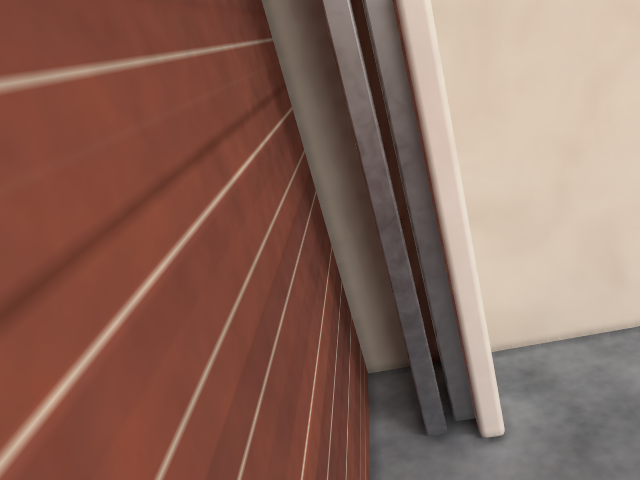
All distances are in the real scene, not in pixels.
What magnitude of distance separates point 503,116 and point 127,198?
1.442 metres

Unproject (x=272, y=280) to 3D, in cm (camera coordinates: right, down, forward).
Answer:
(-9.6, 8.2, 102.1)

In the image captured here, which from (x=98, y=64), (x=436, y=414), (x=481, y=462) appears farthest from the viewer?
(x=436, y=414)

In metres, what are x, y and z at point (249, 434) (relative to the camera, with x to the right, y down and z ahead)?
(-0.102, 0.281, 0.732)

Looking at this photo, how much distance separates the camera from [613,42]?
1.568 meters

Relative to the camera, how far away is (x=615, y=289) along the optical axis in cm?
189.1

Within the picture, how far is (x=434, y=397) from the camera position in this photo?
5.424ft

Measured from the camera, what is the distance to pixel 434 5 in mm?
1564

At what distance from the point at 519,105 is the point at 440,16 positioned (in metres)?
0.387

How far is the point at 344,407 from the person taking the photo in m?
1.461

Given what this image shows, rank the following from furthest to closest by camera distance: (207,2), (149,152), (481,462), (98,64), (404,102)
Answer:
(481,462) > (404,102) > (207,2) > (149,152) > (98,64)

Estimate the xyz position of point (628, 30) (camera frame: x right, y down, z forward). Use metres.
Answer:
(0.945, -0.642, 1.552)

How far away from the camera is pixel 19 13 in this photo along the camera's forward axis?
43.8 cm

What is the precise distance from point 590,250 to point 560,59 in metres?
0.690

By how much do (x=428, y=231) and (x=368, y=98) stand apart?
43.0cm

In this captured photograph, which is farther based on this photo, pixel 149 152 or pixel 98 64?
pixel 149 152

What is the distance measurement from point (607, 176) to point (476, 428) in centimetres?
96.5

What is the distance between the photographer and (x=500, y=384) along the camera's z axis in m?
1.859

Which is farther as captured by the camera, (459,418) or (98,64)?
(459,418)

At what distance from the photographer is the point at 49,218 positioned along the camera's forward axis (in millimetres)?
418

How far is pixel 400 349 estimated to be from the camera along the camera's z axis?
2.064m

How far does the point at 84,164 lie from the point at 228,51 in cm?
67.6

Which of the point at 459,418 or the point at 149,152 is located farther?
the point at 459,418
